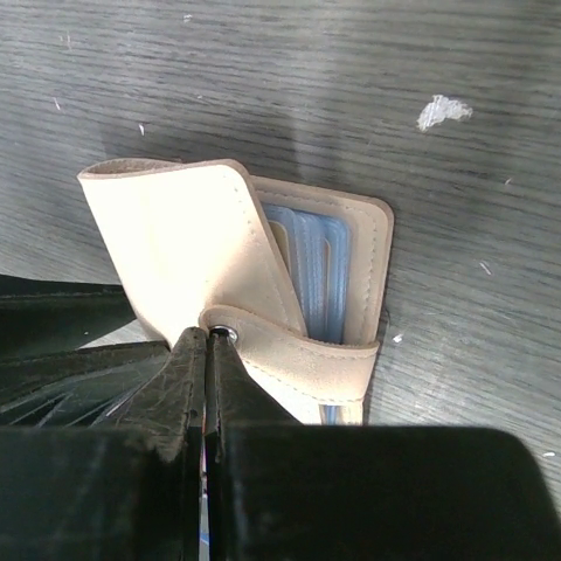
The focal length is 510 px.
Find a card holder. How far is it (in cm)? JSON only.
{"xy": [209, 260], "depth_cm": 14.3}
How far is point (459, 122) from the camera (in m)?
0.102
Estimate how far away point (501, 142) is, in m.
0.100
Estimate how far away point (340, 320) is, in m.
0.142
